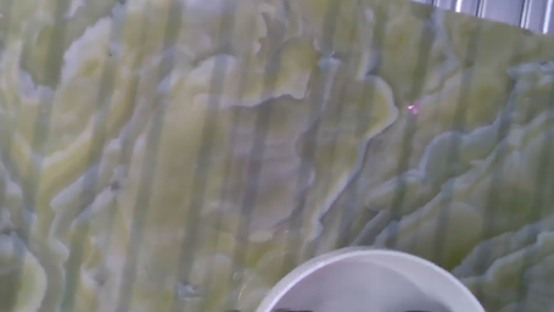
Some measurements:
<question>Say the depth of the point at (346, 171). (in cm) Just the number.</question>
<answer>44.0</answer>
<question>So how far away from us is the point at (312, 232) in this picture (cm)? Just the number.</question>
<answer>43.5</answer>
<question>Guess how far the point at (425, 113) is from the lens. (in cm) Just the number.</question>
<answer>45.1</answer>
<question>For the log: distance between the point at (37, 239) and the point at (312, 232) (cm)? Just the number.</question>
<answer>20.7</answer>
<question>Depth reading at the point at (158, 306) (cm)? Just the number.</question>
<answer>41.6</answer>
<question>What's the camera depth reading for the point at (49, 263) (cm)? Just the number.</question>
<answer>40.3</answer>
